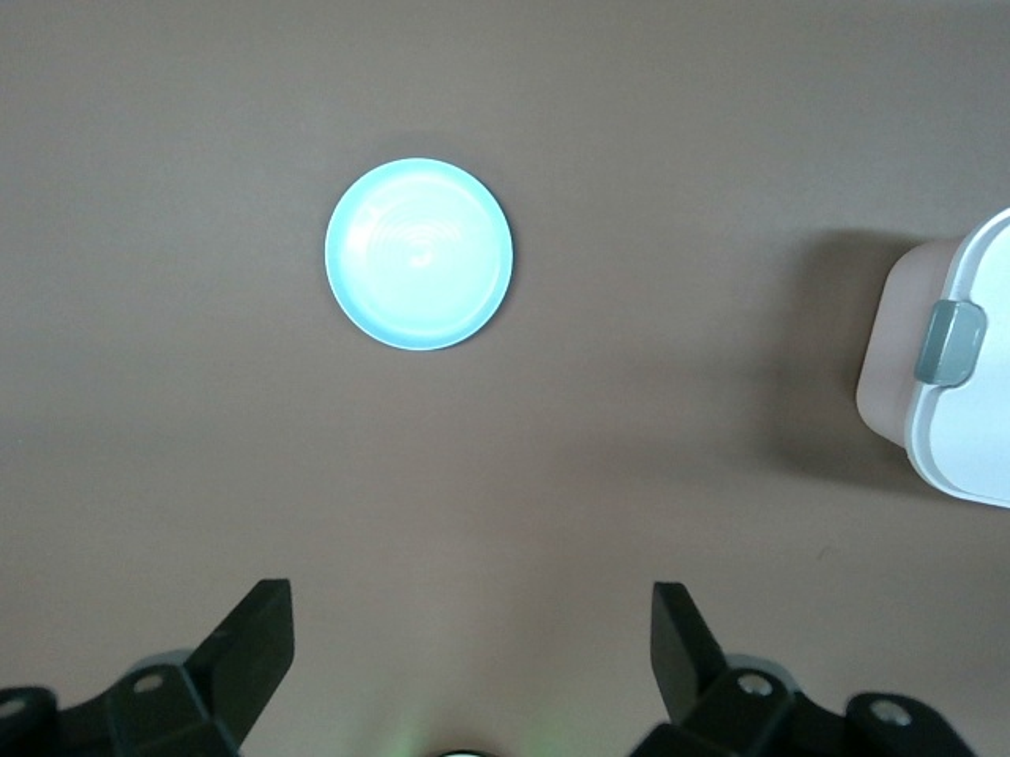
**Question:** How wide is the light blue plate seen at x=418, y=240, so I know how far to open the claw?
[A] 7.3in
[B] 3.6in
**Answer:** [A] 7.3in

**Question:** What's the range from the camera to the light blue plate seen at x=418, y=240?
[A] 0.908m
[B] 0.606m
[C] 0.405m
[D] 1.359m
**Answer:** [B] 0.606m

